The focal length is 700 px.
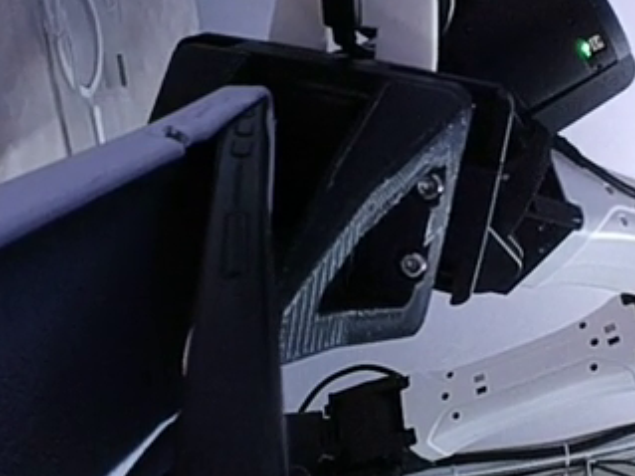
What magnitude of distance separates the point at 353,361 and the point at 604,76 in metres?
0.588

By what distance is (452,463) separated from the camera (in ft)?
2.842

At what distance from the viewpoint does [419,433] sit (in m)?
0.546

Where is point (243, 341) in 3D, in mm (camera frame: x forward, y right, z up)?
(84, -9, -13)

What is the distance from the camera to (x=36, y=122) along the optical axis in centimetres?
24.1

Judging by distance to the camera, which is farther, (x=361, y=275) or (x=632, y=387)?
(x=632, y=387)

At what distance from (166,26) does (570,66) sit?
0.298m

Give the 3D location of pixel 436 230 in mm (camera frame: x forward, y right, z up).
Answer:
(172, 29, 2)

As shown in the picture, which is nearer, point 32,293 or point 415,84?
point 32,293

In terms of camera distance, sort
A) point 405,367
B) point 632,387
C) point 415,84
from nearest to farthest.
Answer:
point 415,84 < point 632,387 < point 405,367

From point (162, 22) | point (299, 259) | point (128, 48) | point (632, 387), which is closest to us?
point (299, 259)

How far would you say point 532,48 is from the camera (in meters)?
0.249

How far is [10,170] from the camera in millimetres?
215

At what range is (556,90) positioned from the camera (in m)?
0.255

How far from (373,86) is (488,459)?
2.598 ft

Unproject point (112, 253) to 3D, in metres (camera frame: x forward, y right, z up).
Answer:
(0.104, -0.031, -0.003)

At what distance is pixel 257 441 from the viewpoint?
72 mm

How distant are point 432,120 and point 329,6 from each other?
0.154 feet

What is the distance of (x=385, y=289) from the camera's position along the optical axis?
0.169 metres

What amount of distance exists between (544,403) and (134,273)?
0.477 meters

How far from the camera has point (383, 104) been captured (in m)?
0.166

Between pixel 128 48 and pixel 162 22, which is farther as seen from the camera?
pixel 162 22

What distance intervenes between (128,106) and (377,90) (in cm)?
21.7
